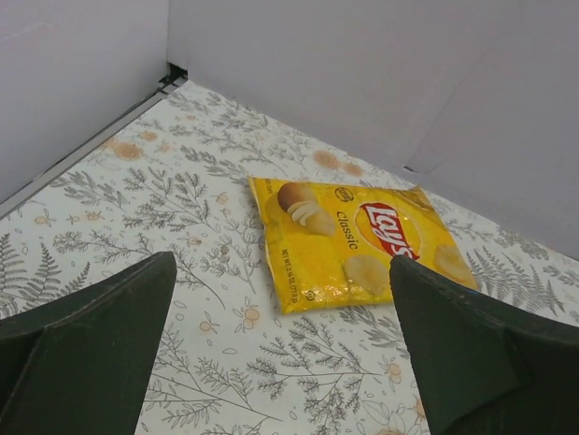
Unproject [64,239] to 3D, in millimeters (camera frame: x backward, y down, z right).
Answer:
(-318, 20, -198)

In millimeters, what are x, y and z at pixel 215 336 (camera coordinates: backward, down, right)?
(-302, 98, -61)

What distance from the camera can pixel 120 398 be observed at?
0.102 meters

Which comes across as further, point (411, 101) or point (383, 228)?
point (411, 101)

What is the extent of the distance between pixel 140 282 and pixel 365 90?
1.496ft

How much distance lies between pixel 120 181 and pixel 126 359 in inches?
12.37

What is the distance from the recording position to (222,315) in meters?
0.316

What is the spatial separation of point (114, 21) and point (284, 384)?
0.425 m

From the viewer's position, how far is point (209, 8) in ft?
1.621

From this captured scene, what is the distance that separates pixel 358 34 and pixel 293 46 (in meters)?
0.087

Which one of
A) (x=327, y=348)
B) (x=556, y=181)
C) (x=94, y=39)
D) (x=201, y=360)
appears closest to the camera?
(x=201, y=360)

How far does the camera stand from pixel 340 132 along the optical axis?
0.550 m

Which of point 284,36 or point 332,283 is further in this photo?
point 284,36

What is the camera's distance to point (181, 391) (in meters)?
0.266

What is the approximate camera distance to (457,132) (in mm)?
499

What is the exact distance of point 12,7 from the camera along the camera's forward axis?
294mm

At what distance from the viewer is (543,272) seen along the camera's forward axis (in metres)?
0.495

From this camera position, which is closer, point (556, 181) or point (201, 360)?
point (201, 360)

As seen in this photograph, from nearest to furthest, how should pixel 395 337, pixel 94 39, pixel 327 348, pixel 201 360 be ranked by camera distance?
pixel 201 360
pixel 327 348
pixel 395 337
pixel 94 39

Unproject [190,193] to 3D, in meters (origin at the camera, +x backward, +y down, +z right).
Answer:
(-0.398, -0.026, -0.107)

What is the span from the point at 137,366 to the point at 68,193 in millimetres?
300

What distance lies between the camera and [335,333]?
0.338 m

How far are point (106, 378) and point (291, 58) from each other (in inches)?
19.18
